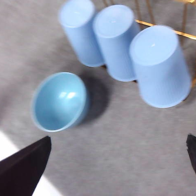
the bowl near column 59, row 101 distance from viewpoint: 40.8 centimeters
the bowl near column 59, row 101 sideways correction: 13.2 centimeters to the left
